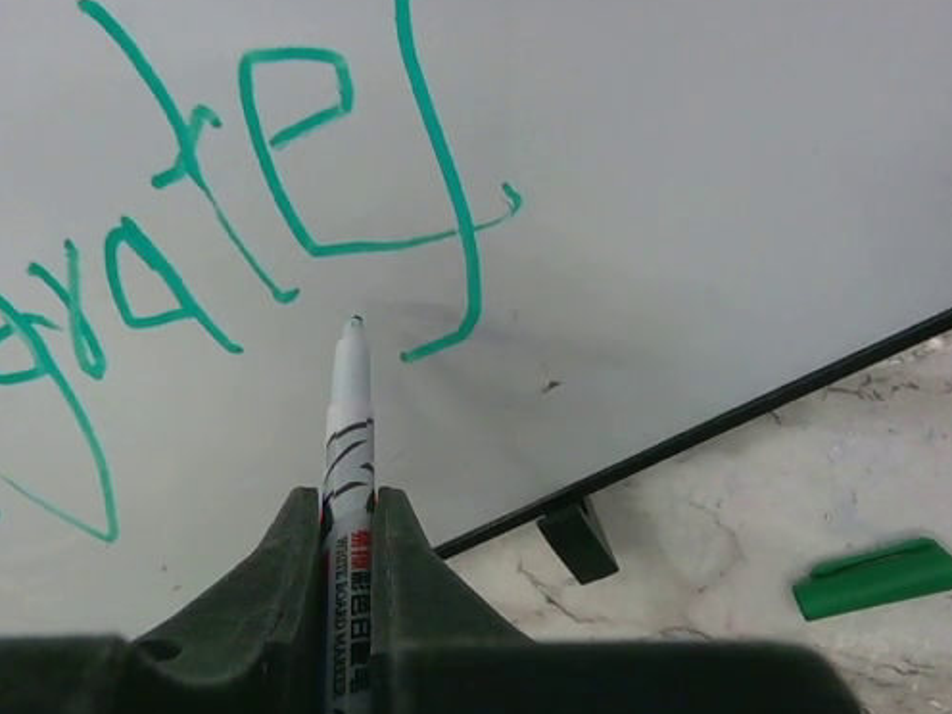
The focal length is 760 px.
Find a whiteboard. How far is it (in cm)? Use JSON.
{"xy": [95, 189], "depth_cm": 17.7}
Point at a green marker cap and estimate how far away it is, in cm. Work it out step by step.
Position in the image: (912, 569)
Endpoints: (874, 550), (886, 603)
Size in pixels = sqrt((886 - 874)^2 + (603 - 550)^2) = 54 px
Physical size ≈ 1.5 cm
Distance = focal length * physical size / size in pixels = 760 * 1.5 / 54 = 21.1 cm
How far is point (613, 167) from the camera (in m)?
0.167
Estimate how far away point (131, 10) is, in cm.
15.4
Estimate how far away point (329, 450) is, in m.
0.150
